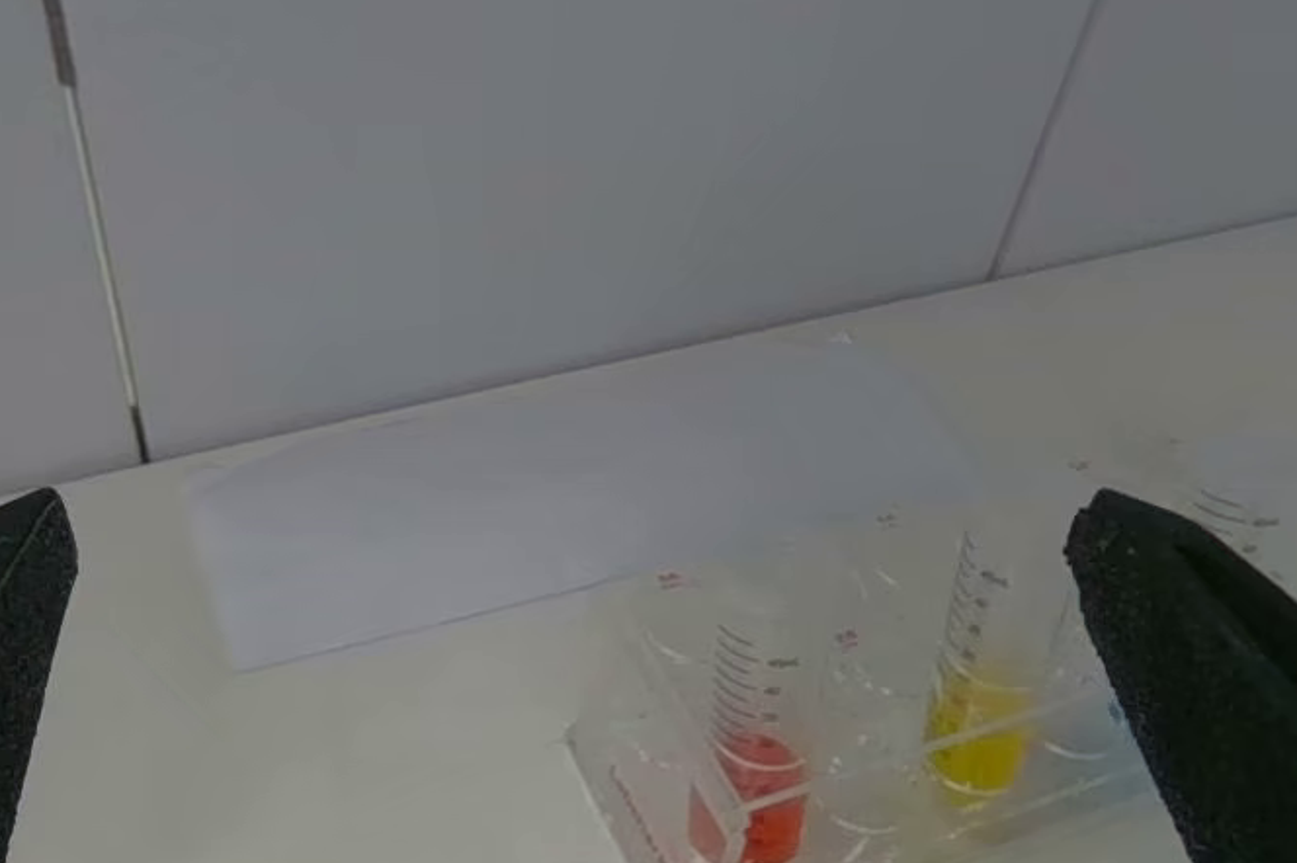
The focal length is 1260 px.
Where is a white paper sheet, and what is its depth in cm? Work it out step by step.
Position in the image: (417, 522)
Opposite edges: (205, 572), (925, 400)
Apparent span = √((925 - 205)² + (572 - 400)²) = 740 px
Physical span ≈ 30.3 cm
Depth = focal length · physical span / apparent span = 1260 · 30.3 / 740 = 51.6 cm
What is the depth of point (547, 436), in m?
0.507
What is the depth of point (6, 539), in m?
0.107
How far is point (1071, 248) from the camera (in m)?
0.601
